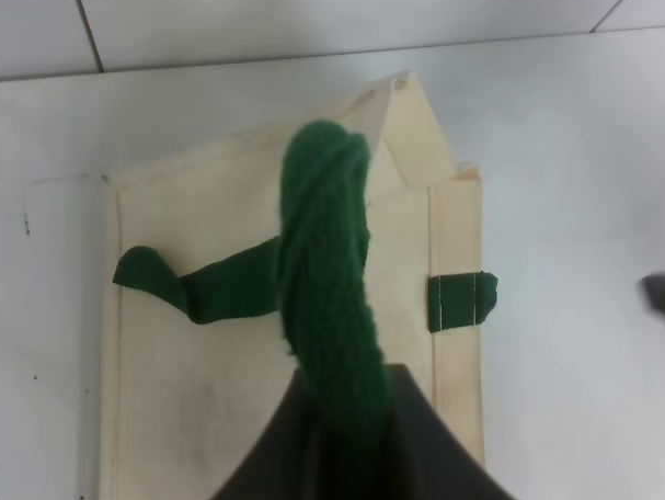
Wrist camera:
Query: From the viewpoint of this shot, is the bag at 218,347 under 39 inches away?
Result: Yes.
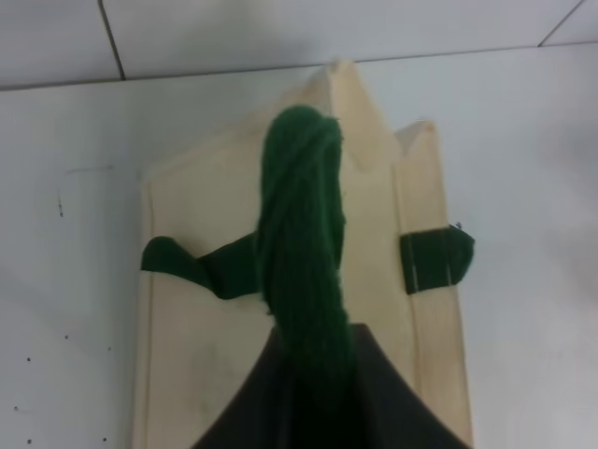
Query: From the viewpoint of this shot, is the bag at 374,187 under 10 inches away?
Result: No.
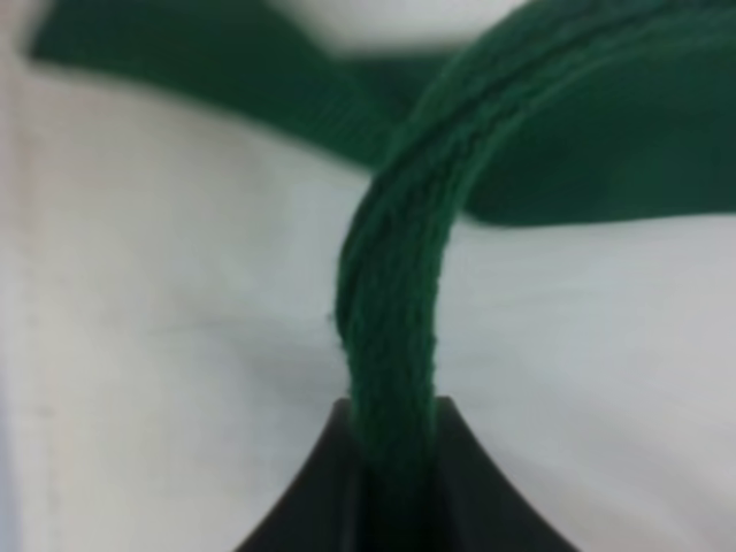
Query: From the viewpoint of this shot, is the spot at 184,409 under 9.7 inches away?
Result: Yes.
